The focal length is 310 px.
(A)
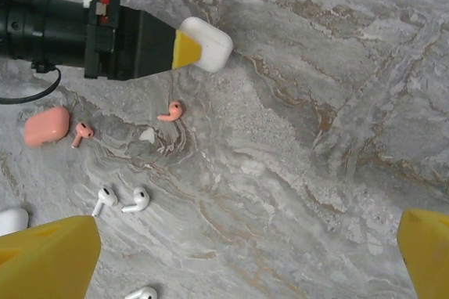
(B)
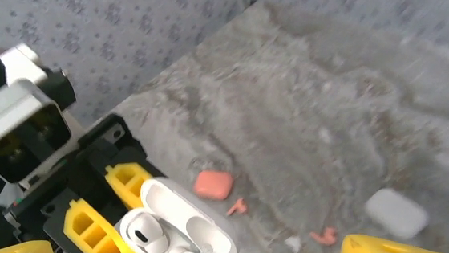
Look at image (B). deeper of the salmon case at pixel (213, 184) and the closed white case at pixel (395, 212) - the salmon case
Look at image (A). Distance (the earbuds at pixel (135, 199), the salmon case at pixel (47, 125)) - 16.9 cm
